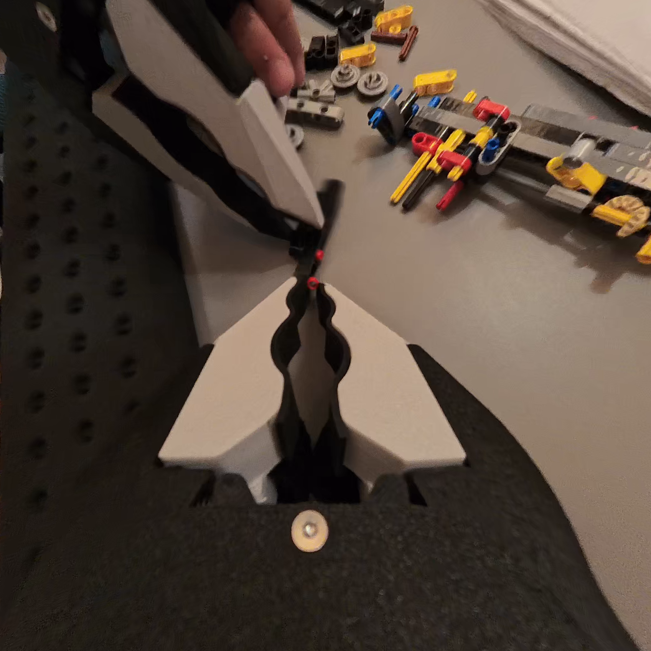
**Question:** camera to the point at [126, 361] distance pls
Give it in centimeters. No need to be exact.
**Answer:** 14

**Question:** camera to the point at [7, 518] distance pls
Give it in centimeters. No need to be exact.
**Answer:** 13

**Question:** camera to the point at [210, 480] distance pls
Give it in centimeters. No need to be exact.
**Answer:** 6

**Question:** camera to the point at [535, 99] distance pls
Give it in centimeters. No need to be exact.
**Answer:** 17

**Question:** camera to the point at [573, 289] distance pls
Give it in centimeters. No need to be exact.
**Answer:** 14

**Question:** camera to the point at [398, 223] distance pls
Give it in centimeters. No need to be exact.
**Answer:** 16

